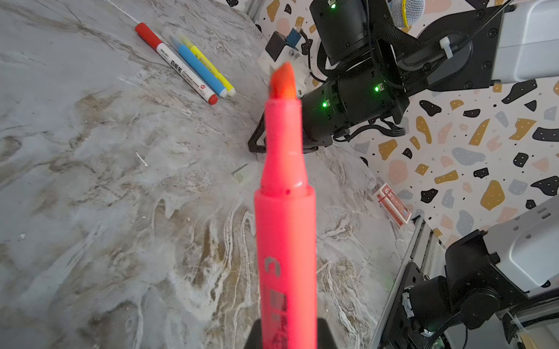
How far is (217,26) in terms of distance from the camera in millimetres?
582

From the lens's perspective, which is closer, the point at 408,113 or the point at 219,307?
the point at 219,307

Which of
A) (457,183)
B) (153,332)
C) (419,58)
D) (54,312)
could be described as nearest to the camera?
(54,312)

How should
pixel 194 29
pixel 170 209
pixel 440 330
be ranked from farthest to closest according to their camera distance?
pixel 194 29, pixel 440 330, pixel 170 209

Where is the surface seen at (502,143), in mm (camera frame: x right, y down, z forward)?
(483, -62, 521)

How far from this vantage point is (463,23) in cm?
21.2

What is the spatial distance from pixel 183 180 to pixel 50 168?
106 millimetres

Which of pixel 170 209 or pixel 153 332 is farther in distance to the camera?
pixel 170 209

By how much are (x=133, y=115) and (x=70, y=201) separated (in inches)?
4.73

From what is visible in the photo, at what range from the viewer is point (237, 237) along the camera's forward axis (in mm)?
281

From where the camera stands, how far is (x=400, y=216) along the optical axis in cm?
52.7

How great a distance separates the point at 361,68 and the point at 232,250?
0.223 metres

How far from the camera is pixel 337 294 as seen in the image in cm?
31.4

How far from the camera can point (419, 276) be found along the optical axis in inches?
17.30

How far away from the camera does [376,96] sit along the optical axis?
0.849 ft

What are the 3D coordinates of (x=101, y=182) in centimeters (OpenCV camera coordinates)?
(-15.7, 0.7, 23.6)

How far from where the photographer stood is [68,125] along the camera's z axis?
0.824 feet

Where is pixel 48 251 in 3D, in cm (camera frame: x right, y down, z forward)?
(-16.2, 5.1, 18.7)

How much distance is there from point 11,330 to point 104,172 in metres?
0.124

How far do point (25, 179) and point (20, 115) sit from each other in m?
0.063

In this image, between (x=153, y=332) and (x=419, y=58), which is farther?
(x=419, y=58)

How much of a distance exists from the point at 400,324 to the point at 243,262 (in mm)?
245

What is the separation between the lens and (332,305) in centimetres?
29.9
